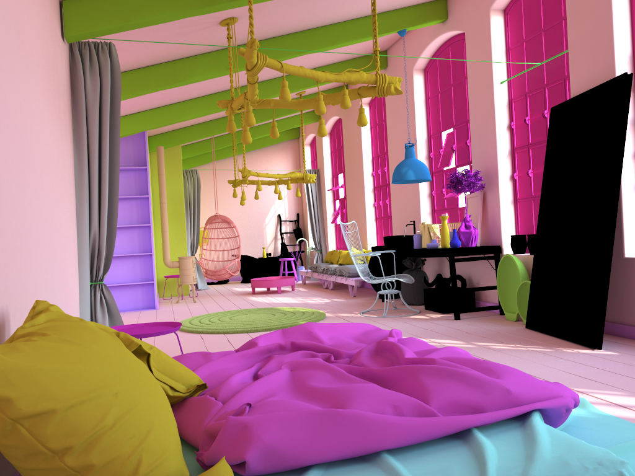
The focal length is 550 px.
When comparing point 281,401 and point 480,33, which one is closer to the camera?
point 281,401

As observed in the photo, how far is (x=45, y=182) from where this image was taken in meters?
3.26

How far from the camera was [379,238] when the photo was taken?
10626 mm

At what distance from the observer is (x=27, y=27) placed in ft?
9.93

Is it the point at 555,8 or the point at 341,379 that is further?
the point at 555,8

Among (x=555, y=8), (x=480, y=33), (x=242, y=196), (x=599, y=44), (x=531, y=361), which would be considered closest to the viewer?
(x=531, y=361)

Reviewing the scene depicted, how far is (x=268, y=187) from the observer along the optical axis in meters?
15.1

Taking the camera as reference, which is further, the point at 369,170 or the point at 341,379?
the point at 369,170

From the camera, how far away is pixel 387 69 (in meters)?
9.28

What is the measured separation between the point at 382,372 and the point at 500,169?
4.71 m

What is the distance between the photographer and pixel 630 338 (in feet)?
15.5

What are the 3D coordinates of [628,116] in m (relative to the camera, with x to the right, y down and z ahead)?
(2.70, -1.11, 4.78)

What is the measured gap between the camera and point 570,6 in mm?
5206

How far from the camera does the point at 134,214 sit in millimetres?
9141

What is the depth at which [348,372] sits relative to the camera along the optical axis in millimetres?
2580

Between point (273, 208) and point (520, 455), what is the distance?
1342 cm

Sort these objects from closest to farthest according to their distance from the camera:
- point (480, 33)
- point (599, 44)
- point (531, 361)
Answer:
point (531, 361)
point (599, 44)
point (480, 33)

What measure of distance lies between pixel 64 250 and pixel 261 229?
1123 cm

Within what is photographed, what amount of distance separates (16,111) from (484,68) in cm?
544

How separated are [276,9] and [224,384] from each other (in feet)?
15.1

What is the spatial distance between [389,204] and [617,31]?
5577mm

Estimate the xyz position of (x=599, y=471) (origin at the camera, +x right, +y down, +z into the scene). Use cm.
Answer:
(95, 76, 185)

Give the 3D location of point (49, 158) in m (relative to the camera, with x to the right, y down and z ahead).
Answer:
(-1.67, -0.54, 3.42)
